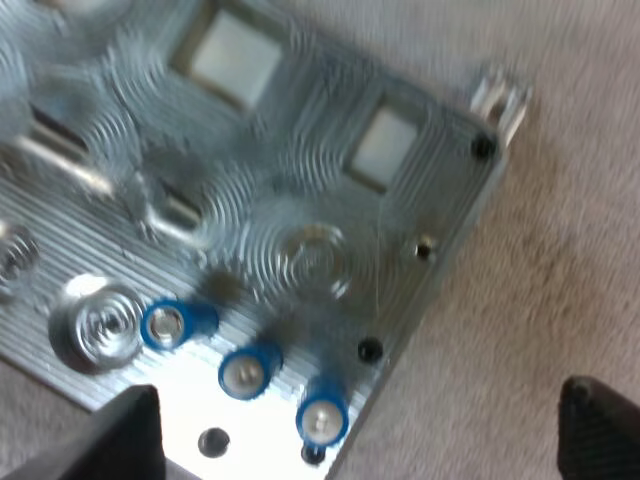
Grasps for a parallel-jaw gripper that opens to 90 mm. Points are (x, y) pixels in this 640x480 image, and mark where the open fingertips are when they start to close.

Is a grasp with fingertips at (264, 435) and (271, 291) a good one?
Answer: Yes

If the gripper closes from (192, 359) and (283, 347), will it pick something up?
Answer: No

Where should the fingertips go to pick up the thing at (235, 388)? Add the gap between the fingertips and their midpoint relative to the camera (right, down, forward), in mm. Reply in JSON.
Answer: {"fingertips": [[212, 376], [295, 374]], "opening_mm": 32, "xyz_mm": [-28, 49, 235]}

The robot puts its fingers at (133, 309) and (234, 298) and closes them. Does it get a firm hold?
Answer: Yes

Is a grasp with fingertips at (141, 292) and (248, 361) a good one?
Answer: No

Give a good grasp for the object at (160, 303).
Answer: [[153, 376], [235, 277]]

